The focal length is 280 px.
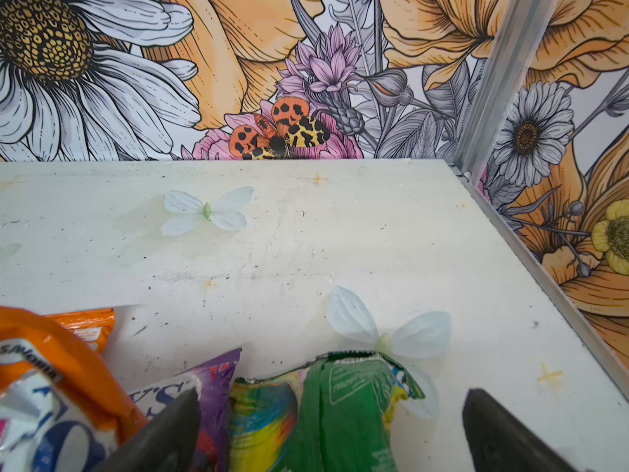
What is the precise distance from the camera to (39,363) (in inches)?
4.05

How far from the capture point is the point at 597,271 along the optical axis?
0.266 m

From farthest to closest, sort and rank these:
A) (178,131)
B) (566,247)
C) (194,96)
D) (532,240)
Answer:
(178,131), (194,96), (532,240), (566,247)

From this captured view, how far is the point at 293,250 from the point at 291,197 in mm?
89

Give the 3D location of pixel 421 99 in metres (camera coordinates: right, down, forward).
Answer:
(0.160, -0.188, 0.409)

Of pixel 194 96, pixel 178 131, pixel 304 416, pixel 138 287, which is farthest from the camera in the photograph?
pixel 178 131

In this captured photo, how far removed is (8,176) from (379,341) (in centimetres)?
48.7

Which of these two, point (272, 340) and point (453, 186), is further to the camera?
point (453, 186)

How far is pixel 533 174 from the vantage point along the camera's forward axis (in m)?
0.343

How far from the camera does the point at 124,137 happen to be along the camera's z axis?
42.4 cm

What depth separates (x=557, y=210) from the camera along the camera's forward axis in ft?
1.020

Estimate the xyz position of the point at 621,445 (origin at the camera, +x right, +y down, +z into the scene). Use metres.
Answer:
(0.197, 0.125, 0.159)

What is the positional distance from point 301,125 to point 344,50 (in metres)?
0.110

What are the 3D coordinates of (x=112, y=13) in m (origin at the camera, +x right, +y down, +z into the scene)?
(-0.225, -0.234, 0.337)

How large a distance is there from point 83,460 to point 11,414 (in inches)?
1.03

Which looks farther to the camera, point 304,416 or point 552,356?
point 552,356

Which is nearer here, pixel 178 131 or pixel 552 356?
pixel 552 356

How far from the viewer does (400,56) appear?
0.374m

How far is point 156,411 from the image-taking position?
0.151 m

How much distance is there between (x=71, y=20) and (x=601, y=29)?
560 millimetres

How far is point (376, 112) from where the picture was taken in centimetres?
41.9

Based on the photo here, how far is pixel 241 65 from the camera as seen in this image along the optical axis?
0.373 m

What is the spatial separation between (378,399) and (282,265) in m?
0.170
